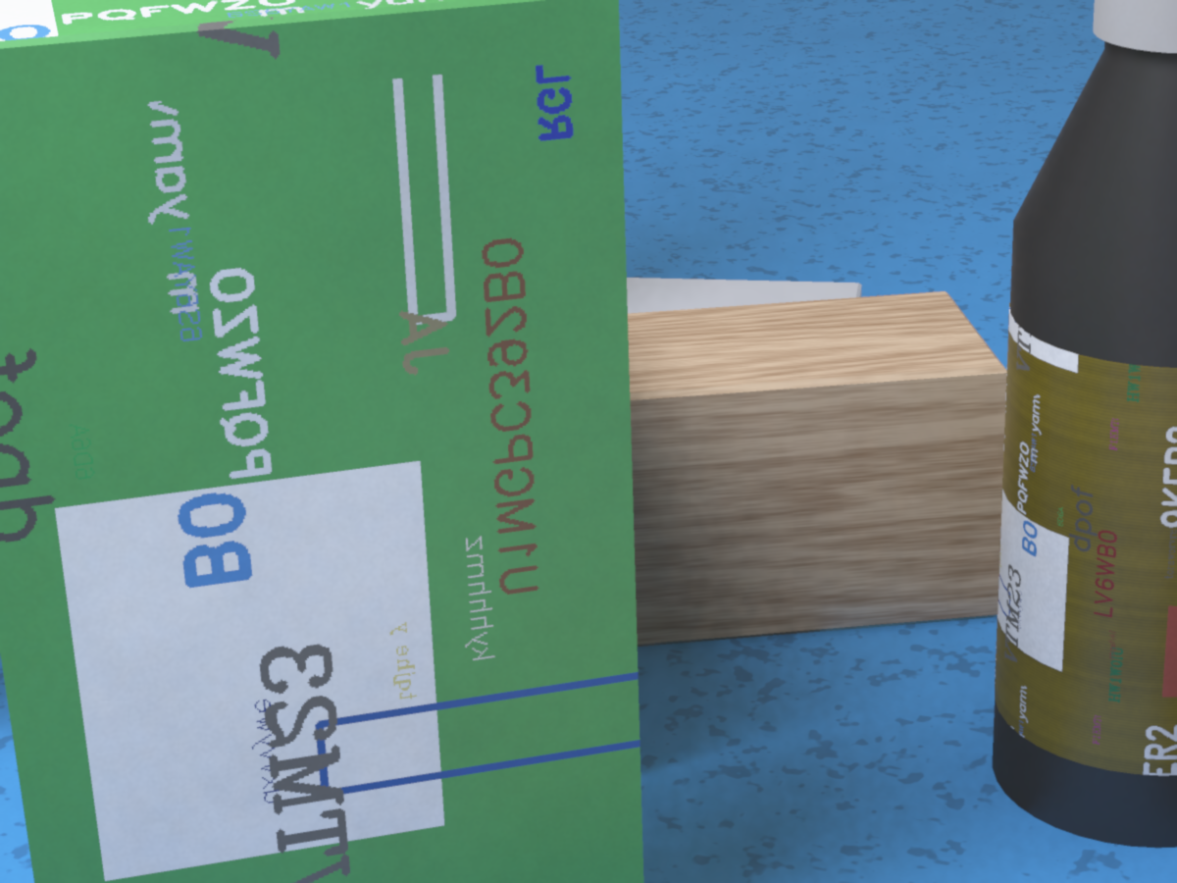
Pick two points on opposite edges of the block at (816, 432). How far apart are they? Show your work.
True span ≈ 7.2 cm
Edges: (807, 301), (830, 630)
Span in pixels = sqrt((830 - 807)^2 + (630 - 301)^2) = 330 px
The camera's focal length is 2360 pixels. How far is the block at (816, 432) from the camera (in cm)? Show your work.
Distance from the camera = focal length * true span / span in pixels = 2360 * 7.2 / 330 = 51.5 cm
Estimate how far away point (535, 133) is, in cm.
31.8
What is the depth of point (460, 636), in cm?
34.4
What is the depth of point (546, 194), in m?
0.32
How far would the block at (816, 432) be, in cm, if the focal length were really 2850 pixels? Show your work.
Distance from the camera = focal length * true span / span in pixels = 2850 * 7.2 / 330 = 62.2 cm
